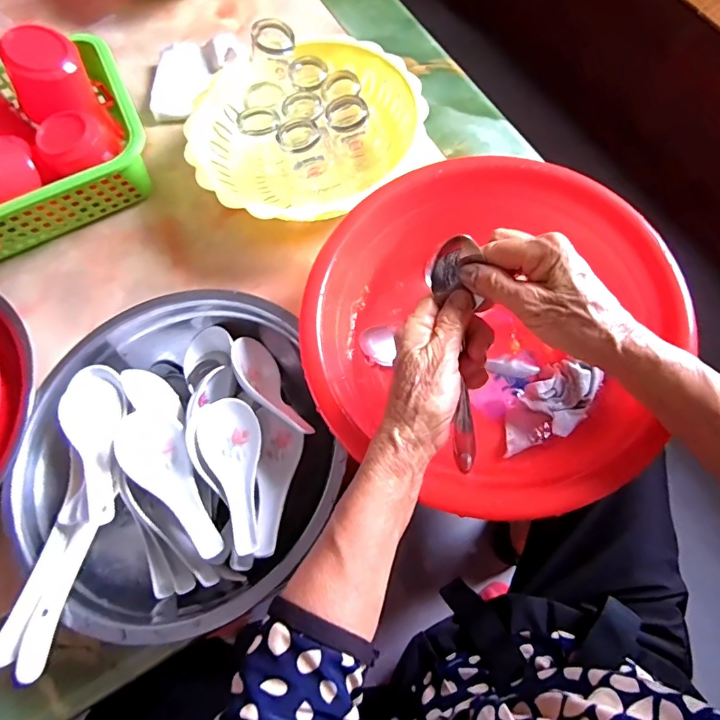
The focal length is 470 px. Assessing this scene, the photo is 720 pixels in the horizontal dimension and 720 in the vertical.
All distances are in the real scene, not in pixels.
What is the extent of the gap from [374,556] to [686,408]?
0.211m

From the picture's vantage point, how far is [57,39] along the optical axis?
50.3 centimetres

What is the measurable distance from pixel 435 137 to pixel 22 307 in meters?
0.490

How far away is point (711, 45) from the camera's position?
62.2cm

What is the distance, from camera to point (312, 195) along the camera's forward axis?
1.724ft

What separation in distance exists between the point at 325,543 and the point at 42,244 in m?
0.514

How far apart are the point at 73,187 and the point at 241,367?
275 mm

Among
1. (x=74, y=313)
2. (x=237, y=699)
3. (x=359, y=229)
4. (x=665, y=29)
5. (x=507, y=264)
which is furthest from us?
(x=665, y=29)

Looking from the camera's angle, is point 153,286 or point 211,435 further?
point 153,286

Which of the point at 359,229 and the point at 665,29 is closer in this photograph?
the point at 359,229

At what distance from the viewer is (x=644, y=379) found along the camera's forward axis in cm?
26.9

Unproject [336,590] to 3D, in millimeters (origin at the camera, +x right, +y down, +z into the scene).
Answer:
(-9, 128, 279)

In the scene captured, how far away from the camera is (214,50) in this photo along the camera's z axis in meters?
0.617

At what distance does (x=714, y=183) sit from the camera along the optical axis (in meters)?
0.709

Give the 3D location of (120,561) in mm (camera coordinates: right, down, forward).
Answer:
(-190, 162, 429)

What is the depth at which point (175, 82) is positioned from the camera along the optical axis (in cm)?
61.8

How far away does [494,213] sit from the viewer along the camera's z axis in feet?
1.409

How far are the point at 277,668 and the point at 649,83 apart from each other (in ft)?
3.263

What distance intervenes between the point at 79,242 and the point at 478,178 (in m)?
0.455

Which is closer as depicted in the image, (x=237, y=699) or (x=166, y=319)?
(x=237, y=699)

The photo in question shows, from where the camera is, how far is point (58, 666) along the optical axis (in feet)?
1.392

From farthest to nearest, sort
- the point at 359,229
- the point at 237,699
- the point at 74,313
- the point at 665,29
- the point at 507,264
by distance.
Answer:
the point at 665,29, the point at 74,313, the point at 359,229, the point at 507,264, the point at 237,699

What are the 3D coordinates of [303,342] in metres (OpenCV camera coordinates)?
(-0.041, -0.017, 0.382)
